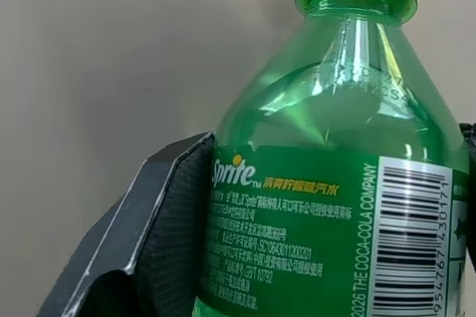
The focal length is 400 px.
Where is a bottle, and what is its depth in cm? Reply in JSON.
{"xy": [334, 251], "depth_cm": 6.8}
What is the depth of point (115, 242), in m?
0.06
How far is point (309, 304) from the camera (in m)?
0.07
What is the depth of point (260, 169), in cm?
7.4
